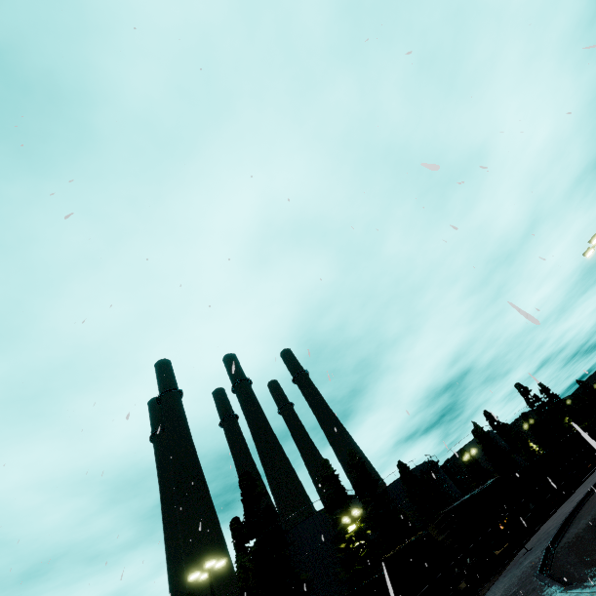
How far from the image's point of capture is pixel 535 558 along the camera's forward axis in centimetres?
1958

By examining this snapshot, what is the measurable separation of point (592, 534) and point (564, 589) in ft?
27.3

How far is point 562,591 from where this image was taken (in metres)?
10.9

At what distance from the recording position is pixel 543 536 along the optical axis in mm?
23853

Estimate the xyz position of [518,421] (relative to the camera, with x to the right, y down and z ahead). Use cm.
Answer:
(5308, 2925, 7540)

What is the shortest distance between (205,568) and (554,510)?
119 feet

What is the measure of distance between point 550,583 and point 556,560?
638 cm

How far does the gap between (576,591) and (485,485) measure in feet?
88.8

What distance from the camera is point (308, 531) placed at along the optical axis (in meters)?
38.0

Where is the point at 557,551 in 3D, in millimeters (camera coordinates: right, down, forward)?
(15262, 14764, 18594)

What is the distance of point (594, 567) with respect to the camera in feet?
39.2

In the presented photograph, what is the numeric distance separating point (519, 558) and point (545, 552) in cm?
628

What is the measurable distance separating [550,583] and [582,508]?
1731cm

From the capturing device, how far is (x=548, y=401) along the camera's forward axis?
80191 mm

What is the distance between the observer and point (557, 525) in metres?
23.9

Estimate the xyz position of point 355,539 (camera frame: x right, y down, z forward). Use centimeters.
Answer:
(601, 2482, 3288)

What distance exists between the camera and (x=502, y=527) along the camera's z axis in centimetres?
2476

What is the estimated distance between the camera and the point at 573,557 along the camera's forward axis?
15.2 m
